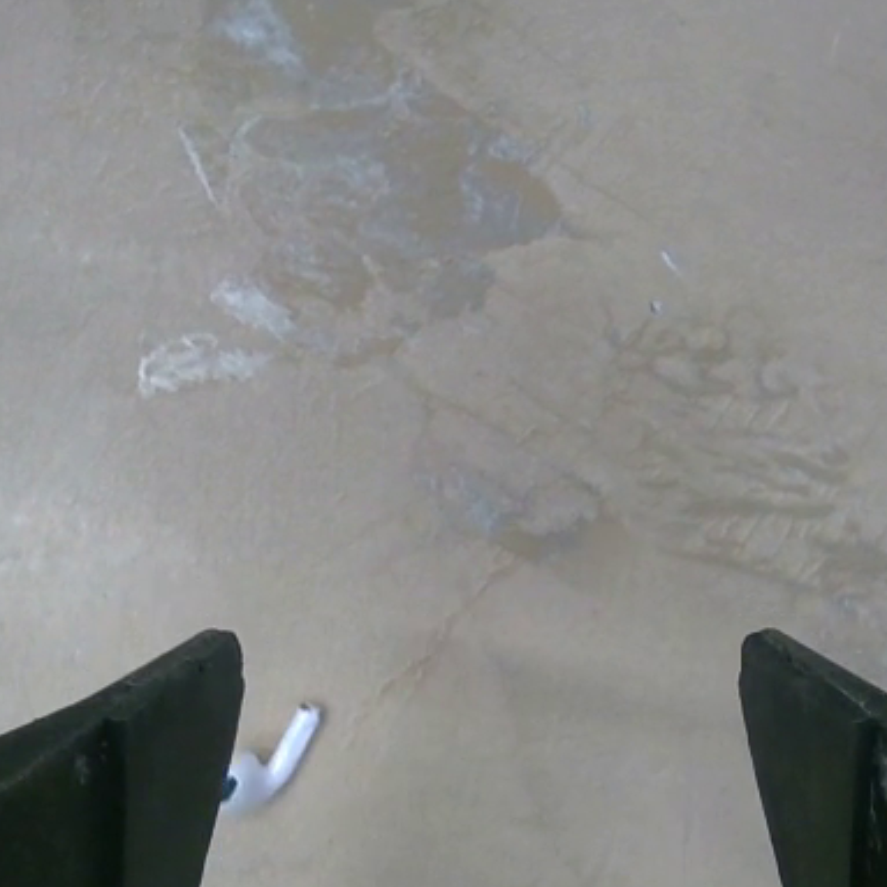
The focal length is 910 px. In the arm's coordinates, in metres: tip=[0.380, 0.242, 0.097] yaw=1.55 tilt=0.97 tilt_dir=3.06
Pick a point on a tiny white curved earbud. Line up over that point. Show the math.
Tiny white curved earbud: pixel (253, 779)
Going straight down, the gripper lands at: (463, 641)
Gap right in the picture ≈ -0.052 m
Gap up in the picture ≈ -0.034 m
Picture right, in the arm's axes = (cos(yaw), sin(yaw)) = (cos(1.55), sin(1.55)) = (0.021, 1.000)
Picture up, in the arm's axes = (-sin(yaw), cos(yaw)) = (-1.000, 0.021)
Move = gap right · picture right + gap up · picture up = -0.052 · (0.021, 1.000) + (-0.034) · (-1.000, 0.021) = (0.033, -0.053) m
Target = tip + move = (0.380, 0.242) + (0.033, -0.053) = (0.413, 0.189) m
Distance to move = √(0.033² + (-0.053)²) = 0.062 m
Lined up before moving (within 0.02 m)? 0.062 ≥ 0.02, so no
